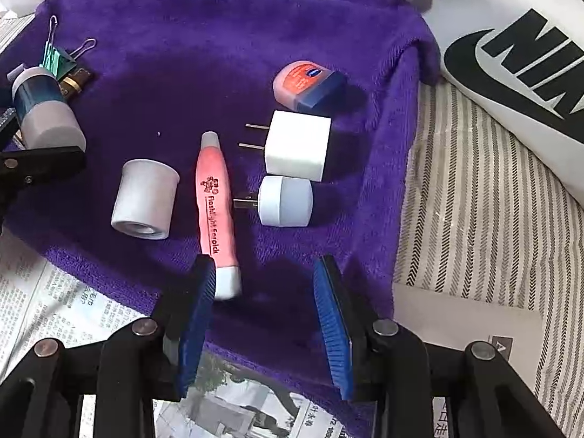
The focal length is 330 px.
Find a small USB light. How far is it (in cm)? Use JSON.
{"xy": [285, 202], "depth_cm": 14.2}
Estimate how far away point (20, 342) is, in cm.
13.8
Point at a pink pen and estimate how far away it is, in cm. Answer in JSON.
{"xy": [215, 207], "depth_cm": 15.3}
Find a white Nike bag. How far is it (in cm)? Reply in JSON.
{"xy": [528, 29], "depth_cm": 11.7}
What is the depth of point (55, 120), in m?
0.15
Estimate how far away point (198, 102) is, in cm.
20.1
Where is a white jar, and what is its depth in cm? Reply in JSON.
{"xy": [145, 202], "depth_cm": 14.3}
